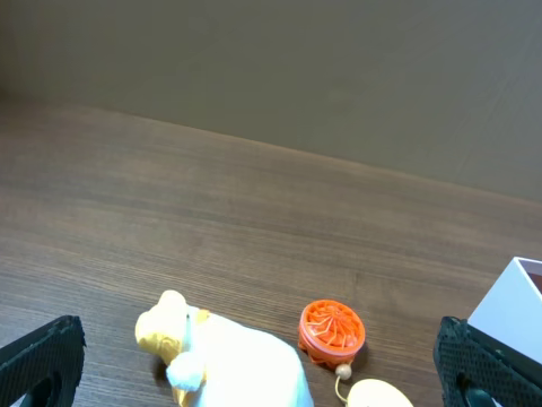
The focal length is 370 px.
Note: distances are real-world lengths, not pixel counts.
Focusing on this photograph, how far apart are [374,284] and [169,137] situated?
0.383 metres

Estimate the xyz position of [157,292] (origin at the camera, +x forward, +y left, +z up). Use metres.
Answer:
(0.316, 0.099, -0.077)

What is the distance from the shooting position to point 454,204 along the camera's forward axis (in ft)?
1.852

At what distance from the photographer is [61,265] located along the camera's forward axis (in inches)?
12.67

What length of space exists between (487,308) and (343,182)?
0.939 ft

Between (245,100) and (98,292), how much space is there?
0.391 metres

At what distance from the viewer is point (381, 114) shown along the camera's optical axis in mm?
581

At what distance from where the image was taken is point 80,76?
60.4 centimetres

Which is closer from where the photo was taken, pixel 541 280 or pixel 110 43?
pixel 541 280

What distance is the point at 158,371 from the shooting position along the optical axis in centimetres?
25.6

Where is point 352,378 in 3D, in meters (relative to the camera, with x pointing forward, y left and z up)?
(0.282, -0.063, -0.134)

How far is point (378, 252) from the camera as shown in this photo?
1.392ft

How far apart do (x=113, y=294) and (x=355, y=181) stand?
386 mm

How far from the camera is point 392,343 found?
1.044 feet

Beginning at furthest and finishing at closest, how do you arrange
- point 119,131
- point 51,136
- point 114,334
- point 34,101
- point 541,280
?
point 34,101 > point 119,131 > point 51,136 > point 541,280 > point 114,334

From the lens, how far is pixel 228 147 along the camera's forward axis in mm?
588

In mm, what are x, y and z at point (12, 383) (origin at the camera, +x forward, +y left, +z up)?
(68, 49, -34)

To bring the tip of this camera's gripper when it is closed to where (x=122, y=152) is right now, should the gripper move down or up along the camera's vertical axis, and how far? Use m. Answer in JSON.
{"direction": "up", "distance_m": 0.107}

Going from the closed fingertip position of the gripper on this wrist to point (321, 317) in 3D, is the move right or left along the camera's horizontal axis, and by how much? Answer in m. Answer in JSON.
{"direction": "right", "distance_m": 0.043}

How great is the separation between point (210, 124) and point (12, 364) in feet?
1.908

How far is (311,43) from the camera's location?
0.538 meters

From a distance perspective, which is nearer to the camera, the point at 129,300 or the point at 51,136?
the point at 129,300

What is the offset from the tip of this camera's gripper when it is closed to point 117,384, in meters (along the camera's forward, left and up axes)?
(0.147, 0.100, -0.088)

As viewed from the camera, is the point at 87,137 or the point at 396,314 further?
the point at 87,137

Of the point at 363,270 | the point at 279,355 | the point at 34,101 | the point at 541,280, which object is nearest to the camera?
the point at 279,355

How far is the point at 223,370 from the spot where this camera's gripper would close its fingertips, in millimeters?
116

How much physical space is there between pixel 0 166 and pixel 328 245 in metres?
0.404
